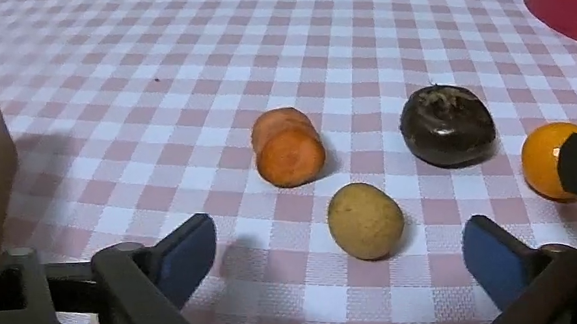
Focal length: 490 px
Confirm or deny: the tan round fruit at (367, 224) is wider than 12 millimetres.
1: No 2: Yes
2: Yes
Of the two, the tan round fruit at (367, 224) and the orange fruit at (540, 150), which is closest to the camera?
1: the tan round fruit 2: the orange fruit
1: the tan round fruit
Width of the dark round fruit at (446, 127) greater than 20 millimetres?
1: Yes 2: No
1: Yes
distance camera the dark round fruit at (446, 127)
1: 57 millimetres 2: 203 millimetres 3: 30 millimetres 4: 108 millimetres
2: 203 millimetres
